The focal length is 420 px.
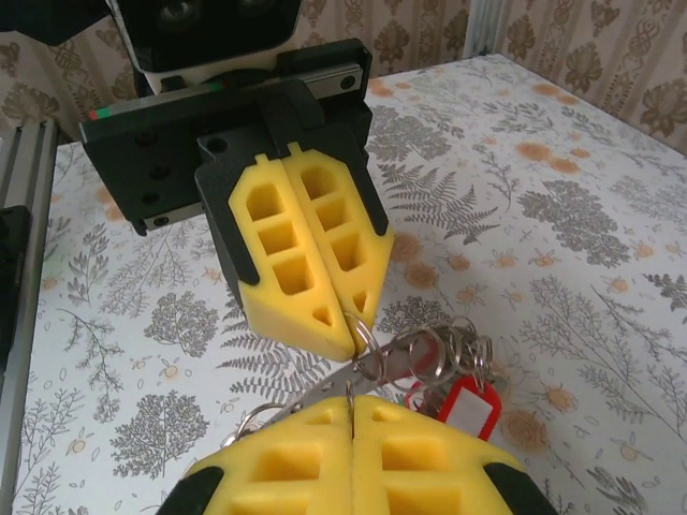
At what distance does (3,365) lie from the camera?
1.055ft

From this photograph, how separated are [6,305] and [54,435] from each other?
0.464 feet

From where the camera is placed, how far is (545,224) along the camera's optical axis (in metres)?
0.417

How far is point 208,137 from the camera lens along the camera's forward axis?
12.7 cm

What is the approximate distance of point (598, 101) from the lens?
0.617 m

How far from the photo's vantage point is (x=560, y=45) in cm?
64.8

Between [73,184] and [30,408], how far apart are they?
28.9cm

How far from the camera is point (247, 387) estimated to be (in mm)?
304

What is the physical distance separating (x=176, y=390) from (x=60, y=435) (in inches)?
3.08

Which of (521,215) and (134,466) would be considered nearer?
(134,466)

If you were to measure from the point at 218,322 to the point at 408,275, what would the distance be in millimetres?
168

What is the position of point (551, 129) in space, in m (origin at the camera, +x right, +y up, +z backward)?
(0.267, 0.167, -0.544)

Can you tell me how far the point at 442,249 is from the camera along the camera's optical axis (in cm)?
39.7

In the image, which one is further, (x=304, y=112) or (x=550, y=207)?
(x=550, y=207)

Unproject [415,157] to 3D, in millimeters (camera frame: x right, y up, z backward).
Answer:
(84, 121, -505)

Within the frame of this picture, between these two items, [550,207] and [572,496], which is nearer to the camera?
[572,496]

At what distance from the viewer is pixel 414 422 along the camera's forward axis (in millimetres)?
76

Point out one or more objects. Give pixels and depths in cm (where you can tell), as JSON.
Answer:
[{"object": "keyring", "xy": [374, 359]}, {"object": "red tag", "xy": [469, 413], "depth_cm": 16.0}]
